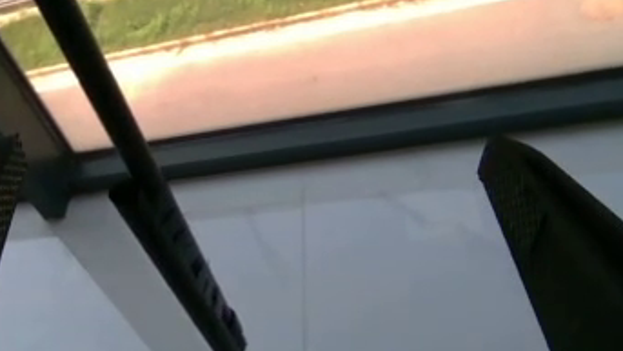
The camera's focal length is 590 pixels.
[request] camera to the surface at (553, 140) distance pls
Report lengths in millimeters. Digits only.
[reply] 1236
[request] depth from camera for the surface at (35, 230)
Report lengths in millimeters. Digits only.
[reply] 1298
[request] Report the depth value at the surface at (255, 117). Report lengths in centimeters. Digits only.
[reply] 133.4
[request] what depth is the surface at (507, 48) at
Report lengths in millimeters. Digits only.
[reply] 1294
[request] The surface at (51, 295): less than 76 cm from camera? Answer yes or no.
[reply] No
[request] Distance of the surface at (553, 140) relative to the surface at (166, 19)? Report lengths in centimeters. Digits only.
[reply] 79.4
